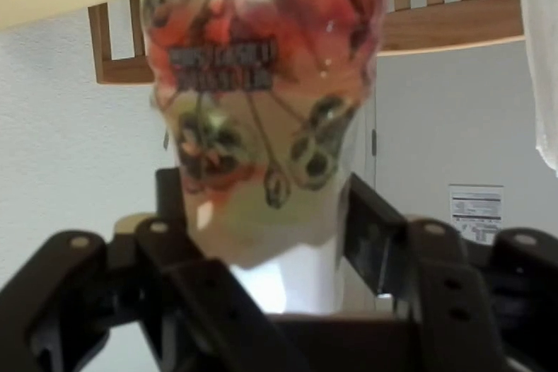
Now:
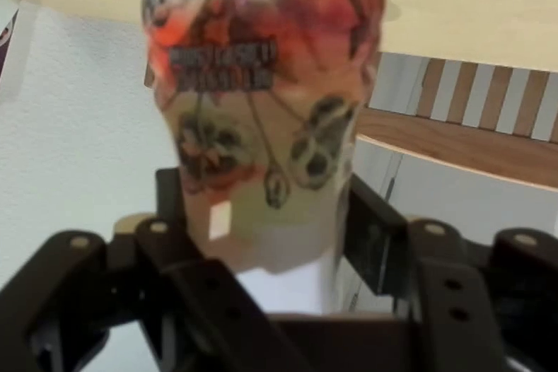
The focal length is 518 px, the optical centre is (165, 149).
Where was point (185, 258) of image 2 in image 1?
on the gripper
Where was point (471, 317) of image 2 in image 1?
on the gripper
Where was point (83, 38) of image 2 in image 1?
[23, 52]
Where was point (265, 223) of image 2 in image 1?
moved
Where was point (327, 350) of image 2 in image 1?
on the gripper
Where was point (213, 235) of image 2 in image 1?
moved
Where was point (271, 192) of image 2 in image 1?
moved
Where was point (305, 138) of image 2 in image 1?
moved
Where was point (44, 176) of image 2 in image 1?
[22, 201]
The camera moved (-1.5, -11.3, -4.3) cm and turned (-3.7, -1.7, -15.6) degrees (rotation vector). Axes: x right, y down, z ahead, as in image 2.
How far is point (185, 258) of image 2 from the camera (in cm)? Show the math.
In image 1: it moves with the camera, so can't triangulate
Estimated depth ~ 11.1 cm
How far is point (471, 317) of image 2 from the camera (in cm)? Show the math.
In image 1: it moves with the camera, so can't triangulate
Estimated depth ~ 8.8 cm
